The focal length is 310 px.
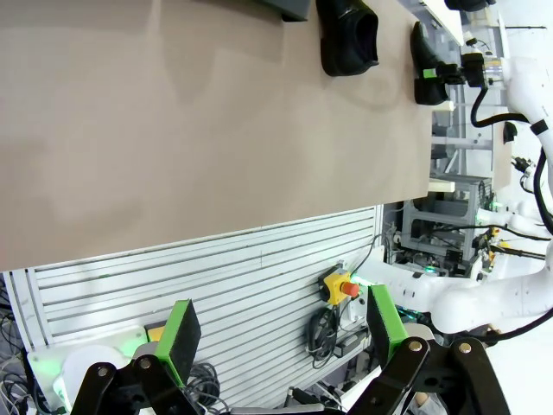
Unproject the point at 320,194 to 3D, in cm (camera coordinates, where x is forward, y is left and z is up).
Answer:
(60.5, -7.6, 3.6)

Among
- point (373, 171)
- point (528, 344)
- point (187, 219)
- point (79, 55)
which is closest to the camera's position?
point (79, 55)

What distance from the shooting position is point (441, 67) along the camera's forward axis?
0.725 metres

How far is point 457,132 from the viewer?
3.384 m

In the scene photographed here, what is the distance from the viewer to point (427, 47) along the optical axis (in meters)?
0.765

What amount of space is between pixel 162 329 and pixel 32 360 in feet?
0.865

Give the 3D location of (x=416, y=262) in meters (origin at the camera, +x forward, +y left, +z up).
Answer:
(2.747, -1.267, -0.466)

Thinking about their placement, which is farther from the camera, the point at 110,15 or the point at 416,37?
the point at 416,37

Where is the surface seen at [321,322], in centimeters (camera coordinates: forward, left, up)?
(87.3, -11.9, -32.0)

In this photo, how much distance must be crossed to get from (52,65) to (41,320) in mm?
404

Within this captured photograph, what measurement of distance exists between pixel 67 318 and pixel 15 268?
0.211 meters

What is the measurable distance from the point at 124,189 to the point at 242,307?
43.2 cm

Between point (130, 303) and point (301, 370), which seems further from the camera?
point (301, 370)

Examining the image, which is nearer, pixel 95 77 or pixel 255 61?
pixel 95 77

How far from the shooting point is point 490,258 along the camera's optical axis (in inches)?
96.02

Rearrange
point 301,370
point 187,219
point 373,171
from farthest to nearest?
point 301,370, point 373,171, point 187,219

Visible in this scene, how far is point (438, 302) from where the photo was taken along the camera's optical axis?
74.6 centimetres

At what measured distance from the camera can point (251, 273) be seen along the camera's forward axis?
70.0 centimetres

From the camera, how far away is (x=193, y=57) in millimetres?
389

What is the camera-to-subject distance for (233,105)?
0.447 m

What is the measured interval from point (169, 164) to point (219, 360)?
1.623 feet

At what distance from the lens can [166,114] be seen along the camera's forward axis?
1.245ft

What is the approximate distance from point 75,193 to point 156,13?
0.255 metres
